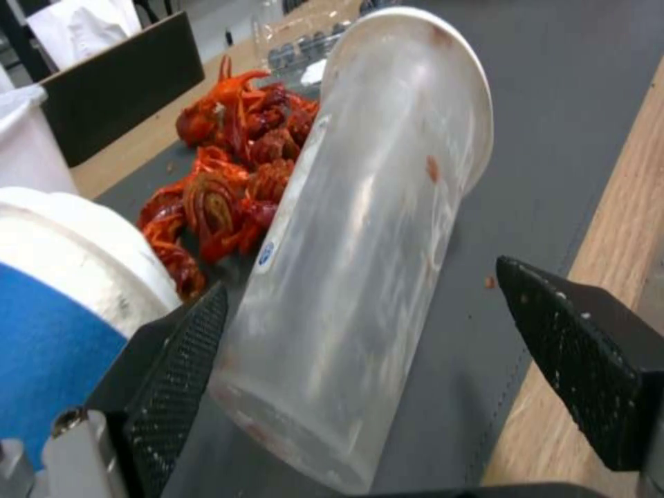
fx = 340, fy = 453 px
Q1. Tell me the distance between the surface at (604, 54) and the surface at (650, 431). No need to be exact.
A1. 279mm

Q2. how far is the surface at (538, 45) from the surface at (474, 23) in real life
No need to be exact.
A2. 99mm

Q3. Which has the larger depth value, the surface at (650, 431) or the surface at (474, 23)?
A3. The surface at (474, 23)

